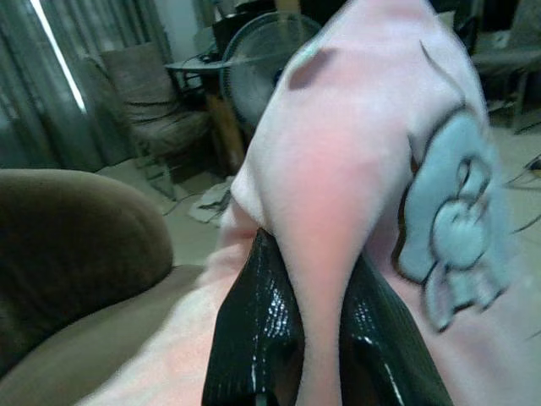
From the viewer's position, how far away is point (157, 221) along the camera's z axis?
741mm

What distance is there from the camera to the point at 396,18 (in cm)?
11.8

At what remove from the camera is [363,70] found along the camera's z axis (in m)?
0.105

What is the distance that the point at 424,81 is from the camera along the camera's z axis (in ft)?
0.353

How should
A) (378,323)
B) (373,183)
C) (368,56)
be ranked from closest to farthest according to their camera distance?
(378,323) < (373,183) < (368,56)

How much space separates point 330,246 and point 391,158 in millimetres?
35

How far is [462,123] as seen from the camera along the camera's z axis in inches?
4.30

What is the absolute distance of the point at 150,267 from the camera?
732mm

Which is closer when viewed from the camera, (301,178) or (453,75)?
(301,178)

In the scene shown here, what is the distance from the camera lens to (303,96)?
0.099 metres

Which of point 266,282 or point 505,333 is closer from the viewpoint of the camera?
point 266,282

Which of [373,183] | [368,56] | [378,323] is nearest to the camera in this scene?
[378,323]

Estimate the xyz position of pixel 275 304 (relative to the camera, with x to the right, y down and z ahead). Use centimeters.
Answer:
(0.0, 1.8, 6.1)

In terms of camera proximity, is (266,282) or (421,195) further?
(421,195)

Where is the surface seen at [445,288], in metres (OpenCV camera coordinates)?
(0.057, 0.028, 0.113)

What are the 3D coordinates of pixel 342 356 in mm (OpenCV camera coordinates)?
(13, 28, 62)

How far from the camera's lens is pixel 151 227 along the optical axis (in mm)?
726

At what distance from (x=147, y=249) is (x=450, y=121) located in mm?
703

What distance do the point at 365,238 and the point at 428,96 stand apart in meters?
0.057

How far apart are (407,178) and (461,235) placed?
3.5 centimetres

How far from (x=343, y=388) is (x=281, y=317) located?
0.019 meters

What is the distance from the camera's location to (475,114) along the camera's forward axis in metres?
0.113

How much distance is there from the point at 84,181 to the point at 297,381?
729 millimetres
